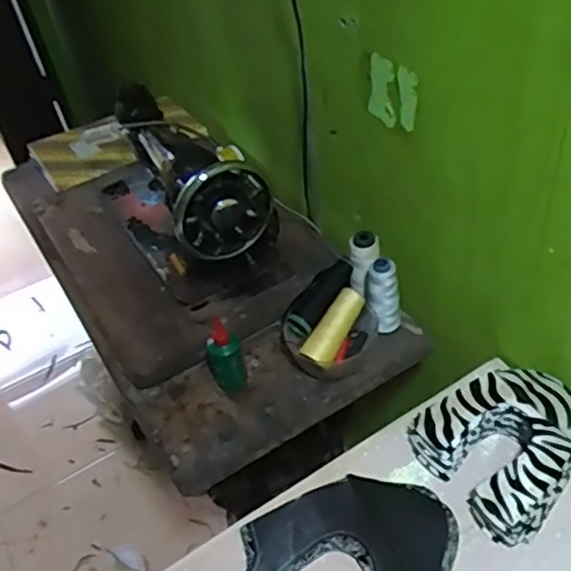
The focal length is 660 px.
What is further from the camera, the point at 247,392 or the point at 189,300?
the point at 189,300

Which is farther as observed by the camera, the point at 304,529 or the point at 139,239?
the point at 139,239

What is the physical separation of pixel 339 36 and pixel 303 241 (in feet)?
1.037

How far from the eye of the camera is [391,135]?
2.824ft

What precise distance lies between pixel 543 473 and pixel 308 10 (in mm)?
617

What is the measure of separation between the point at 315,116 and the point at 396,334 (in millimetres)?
339

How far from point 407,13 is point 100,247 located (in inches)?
24.35

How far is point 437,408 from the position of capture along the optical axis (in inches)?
28.94

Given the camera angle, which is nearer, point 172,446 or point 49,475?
point 172,446

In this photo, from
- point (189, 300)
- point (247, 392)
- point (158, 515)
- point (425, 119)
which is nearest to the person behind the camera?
point (425, 119)

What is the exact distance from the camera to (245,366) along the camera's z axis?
0.885 meters

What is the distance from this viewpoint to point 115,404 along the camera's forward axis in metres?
1.687

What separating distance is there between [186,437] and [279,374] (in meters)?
0.148

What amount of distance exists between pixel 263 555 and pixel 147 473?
1049 millimetres

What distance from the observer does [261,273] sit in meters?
0.983

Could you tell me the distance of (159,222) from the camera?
3.825 ft

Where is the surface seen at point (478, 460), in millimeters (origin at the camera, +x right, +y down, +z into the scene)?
(218, 197, 725)

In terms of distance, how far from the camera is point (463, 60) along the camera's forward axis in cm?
68.2

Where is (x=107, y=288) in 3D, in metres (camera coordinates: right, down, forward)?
(-0.268, 0.006, 1.010)

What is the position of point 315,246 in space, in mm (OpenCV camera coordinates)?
(47, -62, 1053)

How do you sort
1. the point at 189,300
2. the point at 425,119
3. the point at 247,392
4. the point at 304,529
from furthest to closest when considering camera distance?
the point at 189,300 → the point at 247,392 → the point at 425,119 → the point at 304,529

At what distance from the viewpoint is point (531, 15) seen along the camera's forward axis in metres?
0.566

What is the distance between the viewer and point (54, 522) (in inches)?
61.60
